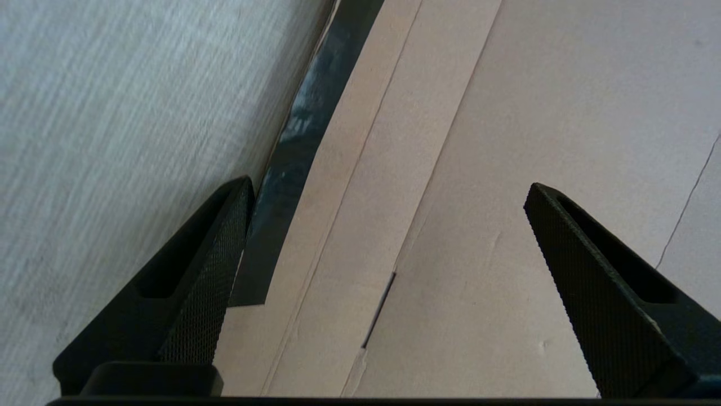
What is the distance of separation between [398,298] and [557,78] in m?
0.136

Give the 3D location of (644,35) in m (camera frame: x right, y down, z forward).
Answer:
(0.145, -0.088, 0.186)

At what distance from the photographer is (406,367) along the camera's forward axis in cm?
19.5

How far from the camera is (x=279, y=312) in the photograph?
6.83 inches

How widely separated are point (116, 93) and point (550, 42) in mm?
190

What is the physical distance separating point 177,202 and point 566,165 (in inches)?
7.43

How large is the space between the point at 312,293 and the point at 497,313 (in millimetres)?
102

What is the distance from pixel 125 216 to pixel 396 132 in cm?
11.9

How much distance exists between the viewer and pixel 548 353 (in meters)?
0.211

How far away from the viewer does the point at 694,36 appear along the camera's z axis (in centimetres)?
19.0

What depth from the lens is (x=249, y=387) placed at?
0.571ft

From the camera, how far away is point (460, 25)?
173mm

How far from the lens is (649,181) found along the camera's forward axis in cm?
19.9

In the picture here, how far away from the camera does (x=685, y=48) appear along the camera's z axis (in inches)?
7.46

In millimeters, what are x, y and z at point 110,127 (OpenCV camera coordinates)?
(-88, -28, 128)

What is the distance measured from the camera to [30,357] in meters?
0.138

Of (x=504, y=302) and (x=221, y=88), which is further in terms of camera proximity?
(x=504, y=302)

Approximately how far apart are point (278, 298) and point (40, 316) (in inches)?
3.49

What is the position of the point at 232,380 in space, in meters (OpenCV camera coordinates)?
(-0.060, 0.081, 0.171)
